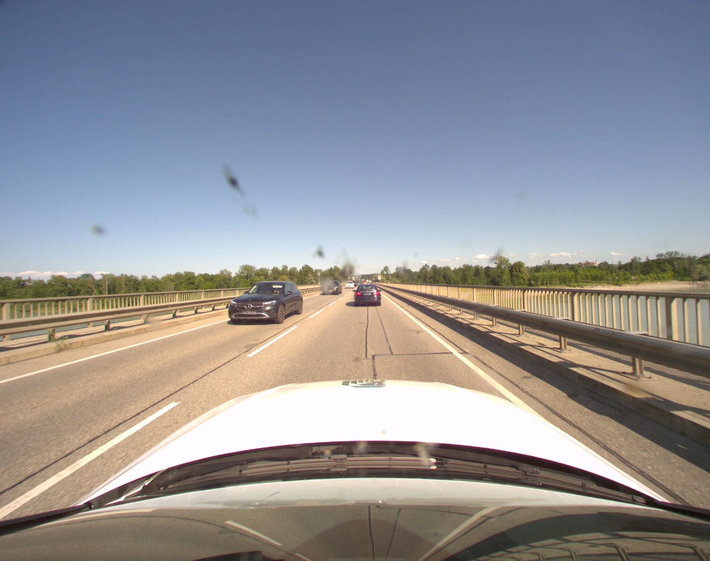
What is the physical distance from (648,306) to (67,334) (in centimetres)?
1210

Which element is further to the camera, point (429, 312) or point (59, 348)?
point (429, 312)

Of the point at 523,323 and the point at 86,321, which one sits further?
the point at 86,321

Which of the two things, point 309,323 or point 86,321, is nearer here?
point 86,321

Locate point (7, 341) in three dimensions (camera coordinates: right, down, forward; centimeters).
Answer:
(-816, 144, 614)

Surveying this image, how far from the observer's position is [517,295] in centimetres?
837

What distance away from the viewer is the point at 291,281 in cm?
1248

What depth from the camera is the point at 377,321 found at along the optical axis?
403 inches

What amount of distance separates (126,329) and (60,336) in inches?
76.2

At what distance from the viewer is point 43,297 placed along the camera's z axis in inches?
280

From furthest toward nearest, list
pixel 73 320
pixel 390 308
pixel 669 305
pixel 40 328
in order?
pixel 390 308, pixel 73 320, pixel 40 328, pixel 669 305

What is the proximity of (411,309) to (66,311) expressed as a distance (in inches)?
520

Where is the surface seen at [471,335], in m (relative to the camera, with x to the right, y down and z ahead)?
(3.10, 1.54, 7.38)

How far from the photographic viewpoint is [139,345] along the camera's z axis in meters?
6.61

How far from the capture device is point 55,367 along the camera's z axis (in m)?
4.87

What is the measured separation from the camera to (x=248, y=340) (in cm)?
713

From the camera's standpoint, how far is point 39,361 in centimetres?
520

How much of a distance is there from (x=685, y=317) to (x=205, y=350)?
8.74m

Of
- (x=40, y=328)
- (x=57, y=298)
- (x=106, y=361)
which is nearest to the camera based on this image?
(x=106, y=361)

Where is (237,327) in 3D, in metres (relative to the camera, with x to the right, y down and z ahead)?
(-4.17, 1.64, 9.06)

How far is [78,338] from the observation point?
22.0ft

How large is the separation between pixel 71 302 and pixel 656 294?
1374 centimetres

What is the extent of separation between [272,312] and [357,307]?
680 cm
